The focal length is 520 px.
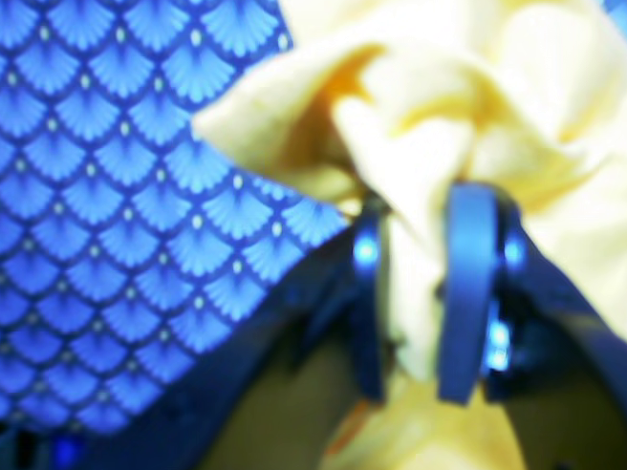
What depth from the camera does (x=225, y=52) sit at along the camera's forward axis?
23.2 cm

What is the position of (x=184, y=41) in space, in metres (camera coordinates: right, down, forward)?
(-0.052, -0.082, 0.239)

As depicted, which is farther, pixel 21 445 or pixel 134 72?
pixel 21 445

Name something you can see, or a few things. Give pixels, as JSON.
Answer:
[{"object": "T-shirt", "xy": [492, 75]}]

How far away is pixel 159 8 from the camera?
0.24 meters

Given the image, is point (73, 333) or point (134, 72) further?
point (73, 333)

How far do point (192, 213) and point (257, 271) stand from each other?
4.0 centimetres

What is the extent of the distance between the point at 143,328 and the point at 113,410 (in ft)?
0.17

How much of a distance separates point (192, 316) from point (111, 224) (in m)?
0.06

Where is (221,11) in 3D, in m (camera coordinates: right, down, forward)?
(-0.036, -0.092, 0.229)

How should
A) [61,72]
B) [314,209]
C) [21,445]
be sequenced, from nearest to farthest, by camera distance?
1. [314,209]
2. [61,72]
3. [21,445]

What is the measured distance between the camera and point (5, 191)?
29.4 cm

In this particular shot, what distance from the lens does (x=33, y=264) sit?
298 millimetres

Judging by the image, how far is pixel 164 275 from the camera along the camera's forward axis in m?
0.27

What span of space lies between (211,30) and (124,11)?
0.140 feet

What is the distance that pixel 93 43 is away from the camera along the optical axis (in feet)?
0.85

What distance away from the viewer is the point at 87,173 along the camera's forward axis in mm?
272

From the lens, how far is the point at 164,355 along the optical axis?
10.93 inches
